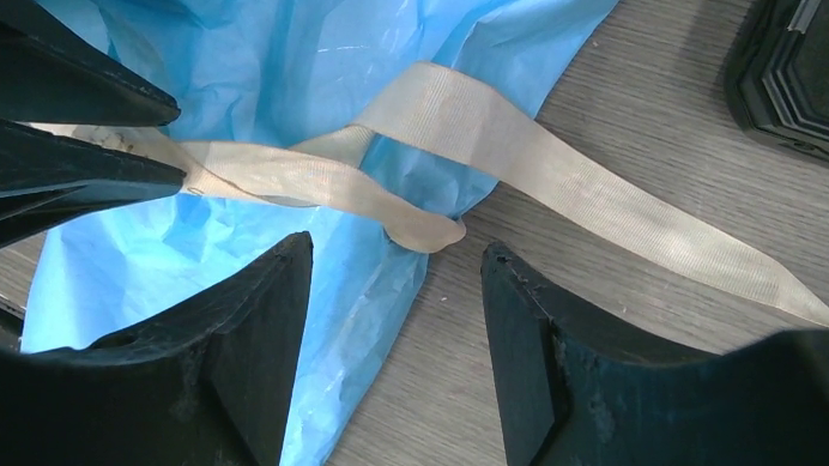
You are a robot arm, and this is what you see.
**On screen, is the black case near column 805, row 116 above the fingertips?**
Yes.

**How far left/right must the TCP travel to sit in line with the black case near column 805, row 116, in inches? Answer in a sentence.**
The arm's lateral step to align the jaws with the black case near column 805, row 116 is 4.8 in to the right.

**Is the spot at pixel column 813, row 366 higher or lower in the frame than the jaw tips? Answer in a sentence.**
The spot at pixel column 813, row 366 is lower in the frame.

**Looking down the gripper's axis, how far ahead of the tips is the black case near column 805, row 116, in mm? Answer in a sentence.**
The forward distance from the fingertips along the approach axis to the black case near column 805, row 116 is 33 mm.

